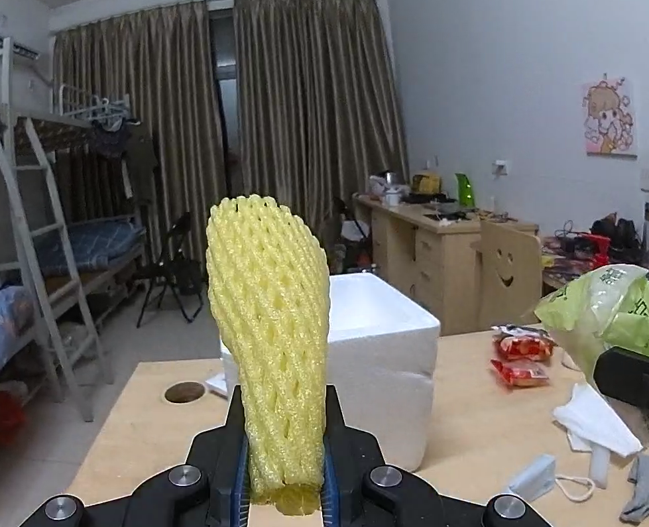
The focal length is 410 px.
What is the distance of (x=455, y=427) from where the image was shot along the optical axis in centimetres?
42.4

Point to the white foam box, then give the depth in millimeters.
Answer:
(380,354), 311 millimeters

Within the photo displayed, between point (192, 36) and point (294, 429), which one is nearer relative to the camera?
point (294, 429)

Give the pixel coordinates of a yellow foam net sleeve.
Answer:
(267, 335)

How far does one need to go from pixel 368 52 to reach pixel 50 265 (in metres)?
3.280

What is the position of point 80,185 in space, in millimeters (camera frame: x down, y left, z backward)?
(-792, 2308, -3362)

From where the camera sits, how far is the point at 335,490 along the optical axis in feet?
0.243

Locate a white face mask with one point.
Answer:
[533, 479]

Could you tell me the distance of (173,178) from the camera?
11.434ft

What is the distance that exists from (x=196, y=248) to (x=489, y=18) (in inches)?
119.27

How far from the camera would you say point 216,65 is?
3420 millimetres

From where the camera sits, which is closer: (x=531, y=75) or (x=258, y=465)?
(x=258, y=465)

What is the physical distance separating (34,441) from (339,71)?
361.6 cm

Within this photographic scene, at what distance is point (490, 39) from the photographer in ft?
6.419

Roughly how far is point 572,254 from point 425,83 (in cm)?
228.1

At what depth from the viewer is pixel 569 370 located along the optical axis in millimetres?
519

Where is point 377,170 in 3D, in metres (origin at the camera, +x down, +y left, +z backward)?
(-0.863, -0.501, -3.724)

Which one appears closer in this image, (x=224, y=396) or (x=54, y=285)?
(x=224, y=396)

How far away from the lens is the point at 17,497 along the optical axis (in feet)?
3.248

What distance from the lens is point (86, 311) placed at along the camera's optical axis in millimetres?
1812
